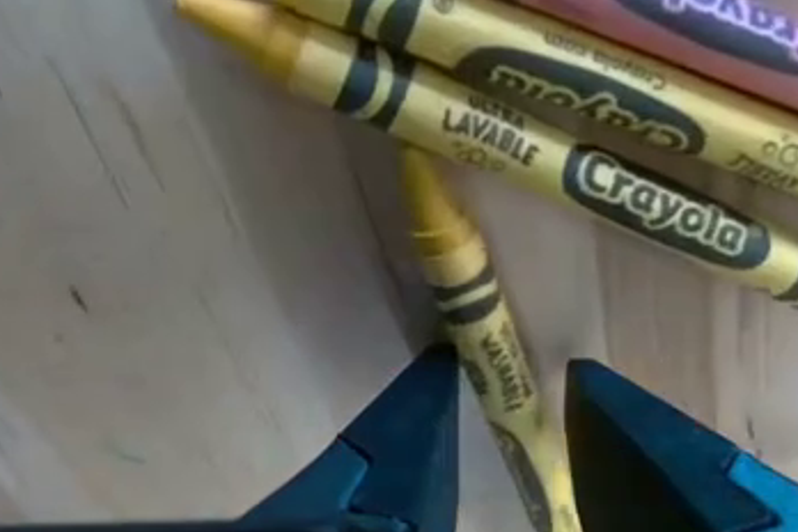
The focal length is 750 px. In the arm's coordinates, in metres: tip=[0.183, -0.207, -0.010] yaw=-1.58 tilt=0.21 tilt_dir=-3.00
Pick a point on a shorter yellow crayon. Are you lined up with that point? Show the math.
Shorter yellow crayon: at (484, 331)
Going straight down, the gripper lands at: (527, 385)
Gap right in the image ≈ -0.007 m
Gap up in the image ≈ 0.012 m
Image right, in the arm's axes = (cos(yaw), sin(yaw)) = (cos(-1.58), sin(-1.58)) = (-0.009, -1.000)
Image up, in the arm's axes = (-sin(yaw), cos(yaw)) = (1.000, -0.009)
Move = gap right × image right + gap up × image up = -0.007 × (-0.009, -1.000) + 0.012 × (1.000, -0.009) = (0.012, 0.007) m
Target = tip + move = (0.183, -0.207) + (0.012, 0.007) = (0.195, -0.200) m
Length of the move = √(0.012² + 0.007²) = 0.014 m
Lined up (within 0.02 m)? 0.014 < 0.02, so yes
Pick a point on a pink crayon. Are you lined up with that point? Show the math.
Pink crayon: at (741, 33)
Going straight down, the gripper lands at: (527, 385)
Gap right in the image ≈ 0.020 m
Gap up in the image ≈ 0.052 m
Image right, in the arm's axes = (cos(yaw), sin(yaw)) = (cos(-1.58), sin(-1.58)) = (-0.009, -1.000)
Image up, in the arm's axes = (-sin(yaw), cos(yaw)) = (1.000, -0.009)
Move = gap right × image right + gap up × image up = 0.020 × (-0.009, -1.000) + 0.052 × (1.000, -0.009) = (0.052, -0.020) m
Target = tip + move = (0.183, -0.207) + (0.052, -0.020) = (0.235, -0.227) m
Length of the move = √(0.052² + (-0.020)²) = 0.056 m
Lined up (within 0.02 m)? 0.056 ≥ 0.02, so no
